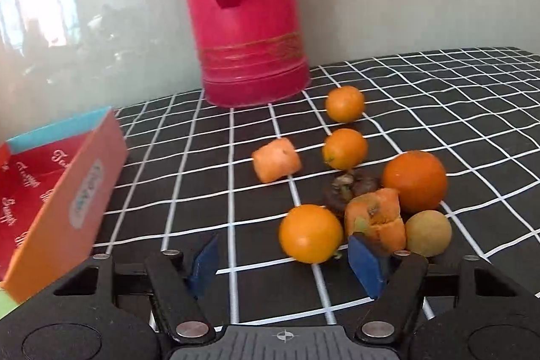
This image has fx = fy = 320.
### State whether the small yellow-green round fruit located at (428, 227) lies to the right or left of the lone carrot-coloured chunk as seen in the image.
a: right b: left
a

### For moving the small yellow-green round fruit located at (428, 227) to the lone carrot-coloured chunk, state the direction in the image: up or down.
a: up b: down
a

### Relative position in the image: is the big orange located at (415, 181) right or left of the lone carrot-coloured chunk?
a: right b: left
a

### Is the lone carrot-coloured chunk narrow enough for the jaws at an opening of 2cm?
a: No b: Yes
a

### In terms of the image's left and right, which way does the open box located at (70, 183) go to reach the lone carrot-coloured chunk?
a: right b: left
a

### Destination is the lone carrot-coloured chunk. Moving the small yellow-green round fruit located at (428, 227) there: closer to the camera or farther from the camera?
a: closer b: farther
b

